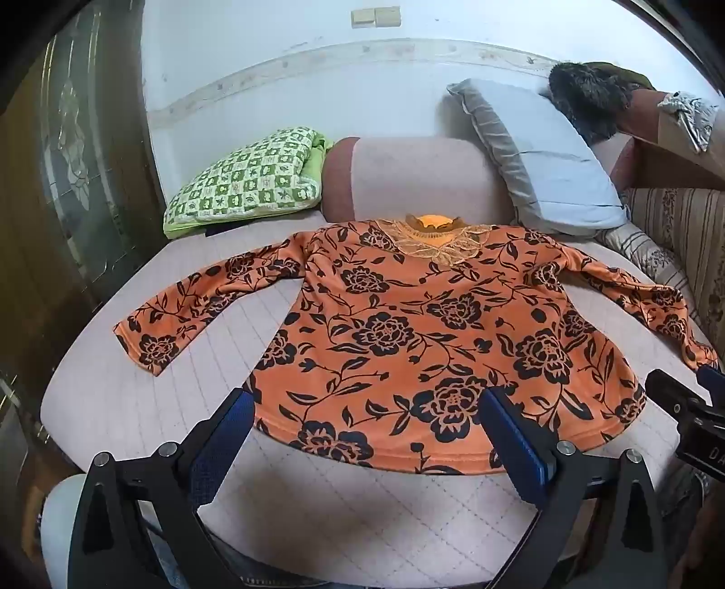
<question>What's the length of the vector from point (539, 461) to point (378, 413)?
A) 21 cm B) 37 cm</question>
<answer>A) 21 cm</answer>
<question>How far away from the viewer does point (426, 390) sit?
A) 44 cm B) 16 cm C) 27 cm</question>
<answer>C) 27 cm</answer>
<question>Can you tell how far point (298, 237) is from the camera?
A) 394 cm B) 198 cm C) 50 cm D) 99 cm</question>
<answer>C) 50 cm</answer>
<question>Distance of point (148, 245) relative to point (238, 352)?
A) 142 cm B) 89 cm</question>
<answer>B) 89 cm</answer>
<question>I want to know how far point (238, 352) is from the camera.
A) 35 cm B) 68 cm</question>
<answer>A) 35 cm</answer>
